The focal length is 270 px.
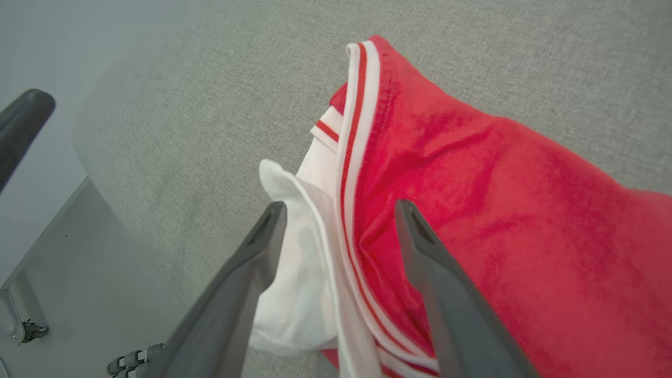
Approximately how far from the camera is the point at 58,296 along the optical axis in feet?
2.316

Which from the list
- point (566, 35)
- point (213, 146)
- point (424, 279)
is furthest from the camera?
point (213, 146)

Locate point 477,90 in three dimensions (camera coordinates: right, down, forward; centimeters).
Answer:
(8.7, -6.0, 16.7)

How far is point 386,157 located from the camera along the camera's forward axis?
0.455 ft

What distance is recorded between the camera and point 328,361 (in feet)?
0.497

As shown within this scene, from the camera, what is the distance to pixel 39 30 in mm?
505

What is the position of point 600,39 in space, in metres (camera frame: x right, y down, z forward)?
(0.157, -0.089, 0.155)

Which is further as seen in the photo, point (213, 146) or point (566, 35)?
point (213, 146)

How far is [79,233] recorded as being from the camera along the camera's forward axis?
0.775 meters

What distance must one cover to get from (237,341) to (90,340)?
0.860 metres

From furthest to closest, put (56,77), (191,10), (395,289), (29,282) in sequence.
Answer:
(29,282) → (56,77) → (191,10) → (395,289)

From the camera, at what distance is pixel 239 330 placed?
6.6 centimetres

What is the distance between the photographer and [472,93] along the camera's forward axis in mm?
167

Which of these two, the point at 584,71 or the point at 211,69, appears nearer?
the point at 584,71

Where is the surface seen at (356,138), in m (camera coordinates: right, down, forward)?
(0.010, -0.026, 0.139)

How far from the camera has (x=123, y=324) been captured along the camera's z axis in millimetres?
607

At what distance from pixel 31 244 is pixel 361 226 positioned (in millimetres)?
1246

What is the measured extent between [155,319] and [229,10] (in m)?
0.665

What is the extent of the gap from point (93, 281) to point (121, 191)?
0.635 m

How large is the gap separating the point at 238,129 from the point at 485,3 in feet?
0.686

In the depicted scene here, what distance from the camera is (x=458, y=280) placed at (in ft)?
0.232
